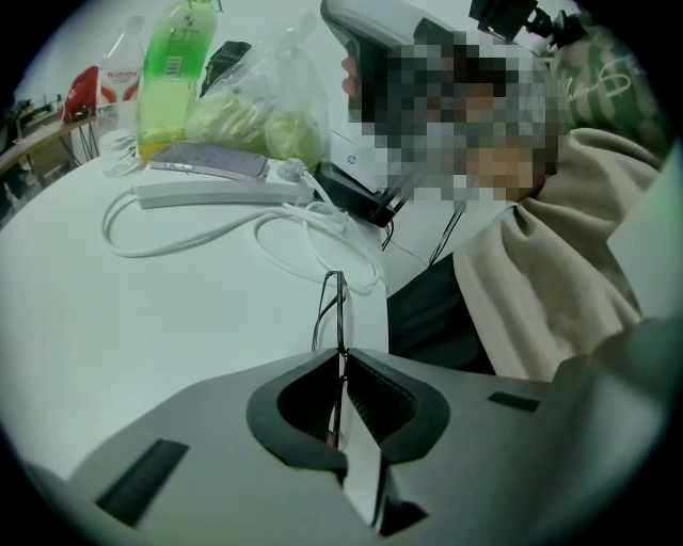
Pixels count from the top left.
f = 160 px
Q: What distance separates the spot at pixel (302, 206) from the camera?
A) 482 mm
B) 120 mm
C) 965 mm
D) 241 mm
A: D
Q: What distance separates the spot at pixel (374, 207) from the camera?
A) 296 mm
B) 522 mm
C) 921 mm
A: A
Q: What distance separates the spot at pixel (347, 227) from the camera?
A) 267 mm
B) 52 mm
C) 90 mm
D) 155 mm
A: A
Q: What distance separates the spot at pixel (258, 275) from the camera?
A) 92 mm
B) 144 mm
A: B
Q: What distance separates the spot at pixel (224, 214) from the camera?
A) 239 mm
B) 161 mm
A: B
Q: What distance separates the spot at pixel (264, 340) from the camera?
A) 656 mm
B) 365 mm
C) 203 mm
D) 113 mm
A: D
